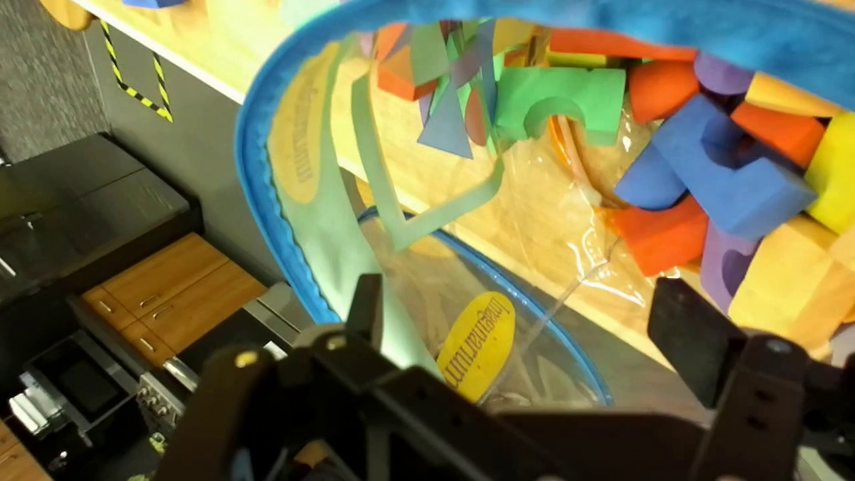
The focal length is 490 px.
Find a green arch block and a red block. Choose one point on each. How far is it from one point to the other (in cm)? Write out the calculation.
Green arch block: pixel (560, 99), depth ≈ 30.2 cm
Red block: pixel (661, 234), depth ≈ 32.9 cm
Difference across the image ≈ 11.2 cm
Depth difference = 32.9 − 30.2 = 2.7 cm
Total distance = √(difference across the image² + depth difference²) = √(11.2² + 2.7²) = 11.5 cm
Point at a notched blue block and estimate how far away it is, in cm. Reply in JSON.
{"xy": [729, 168], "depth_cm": 25.9}
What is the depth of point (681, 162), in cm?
28.3
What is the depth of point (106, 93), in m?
2.74
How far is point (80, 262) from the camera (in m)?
2.33
